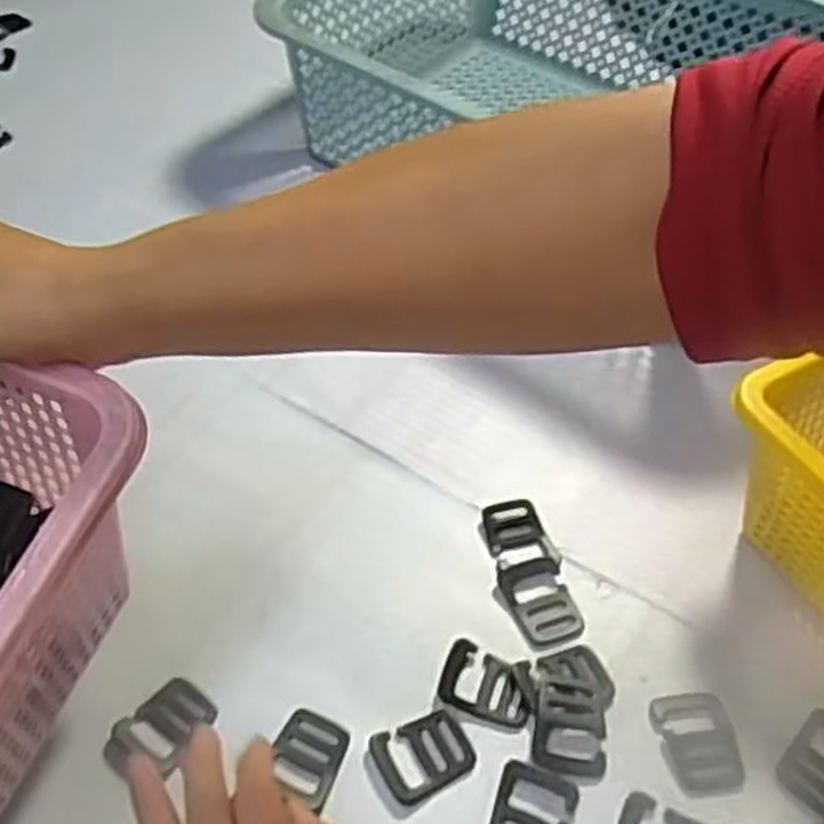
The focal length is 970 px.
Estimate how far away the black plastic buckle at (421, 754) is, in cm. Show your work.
Edge pixels: (379, 780), (463, 729)
Actual span ≈ 4.4 cm
Span in the image = √((463 − 379)² + (780 − 729)²) = 98 px
Depth = focal length × actual span / span in the image = 970 × 4.4 / 98 = 43.6 cm
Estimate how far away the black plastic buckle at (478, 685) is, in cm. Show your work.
Edge pixels: (441, 670), (532, 708)
Actual span ≈ 4.7 cm
Span in the image = √((532 − 441)² + (708 − 670)²) = 99 px
Depth = focal length × actual span / span in the image = 970 × 4.7 / 99 = 46.1 cm
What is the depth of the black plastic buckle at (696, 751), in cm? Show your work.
Edge pixels: (679, 694), (718, 795)
Actual span ≈ 5.0 cm
Span in the image = √((718 − 679)² + (795 − 694)²) = 108 px
Depth = focal length × actual span / span in the image = 970 × 5.0 / 108 = 44.9 cm
